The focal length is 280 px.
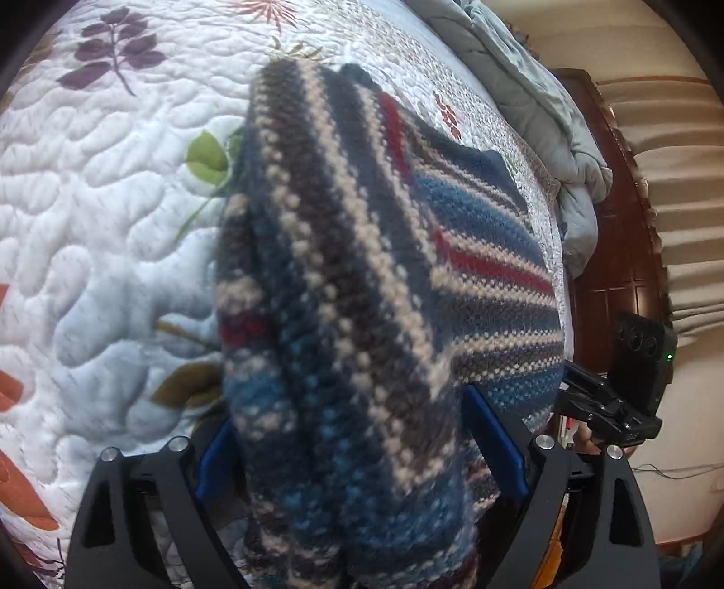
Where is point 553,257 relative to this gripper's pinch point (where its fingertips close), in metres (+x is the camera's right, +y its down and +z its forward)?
(0.563, -0.175, 0.528)

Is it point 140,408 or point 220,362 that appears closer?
point 140,408

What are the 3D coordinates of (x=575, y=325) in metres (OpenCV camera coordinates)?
(0.944, 0.087, 0.947)

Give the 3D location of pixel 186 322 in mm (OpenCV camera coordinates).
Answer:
(-63, 6, 86)

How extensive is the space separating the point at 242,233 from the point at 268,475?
0.058 m

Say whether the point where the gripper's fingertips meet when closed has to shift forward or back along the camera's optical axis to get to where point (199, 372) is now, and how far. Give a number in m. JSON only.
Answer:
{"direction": "back", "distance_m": 0.044}

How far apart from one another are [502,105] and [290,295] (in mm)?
894

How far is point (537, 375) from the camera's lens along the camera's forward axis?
0.132 metres

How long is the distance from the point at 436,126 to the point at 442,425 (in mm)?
321

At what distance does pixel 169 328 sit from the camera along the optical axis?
0.265 ft

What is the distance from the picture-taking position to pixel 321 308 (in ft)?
0.177

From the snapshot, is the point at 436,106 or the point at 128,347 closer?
the point at 128,347

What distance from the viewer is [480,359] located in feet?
0.368

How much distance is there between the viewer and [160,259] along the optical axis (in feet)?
0.265

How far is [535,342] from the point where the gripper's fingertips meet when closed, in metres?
0.102

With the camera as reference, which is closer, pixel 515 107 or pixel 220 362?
pixel 220 362

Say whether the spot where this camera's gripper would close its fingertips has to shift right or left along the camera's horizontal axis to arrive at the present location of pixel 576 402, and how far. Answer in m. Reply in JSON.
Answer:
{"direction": "right", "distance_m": 0.163}

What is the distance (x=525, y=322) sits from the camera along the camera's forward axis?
0.133 metres

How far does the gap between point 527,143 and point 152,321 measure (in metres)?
0.939

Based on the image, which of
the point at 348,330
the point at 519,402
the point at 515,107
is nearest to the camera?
the point at 348,330

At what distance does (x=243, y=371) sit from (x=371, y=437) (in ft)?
0.099

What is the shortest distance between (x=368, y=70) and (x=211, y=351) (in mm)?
270

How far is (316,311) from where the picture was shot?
5.4 cm

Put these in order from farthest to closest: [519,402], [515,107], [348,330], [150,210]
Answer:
[515,107] > [519,402] > [150,210] > [348,330]

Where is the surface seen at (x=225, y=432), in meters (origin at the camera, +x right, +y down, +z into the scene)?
(-0.043, 0.040, 0.074)

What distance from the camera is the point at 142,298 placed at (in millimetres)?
75

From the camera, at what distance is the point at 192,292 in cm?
8.9
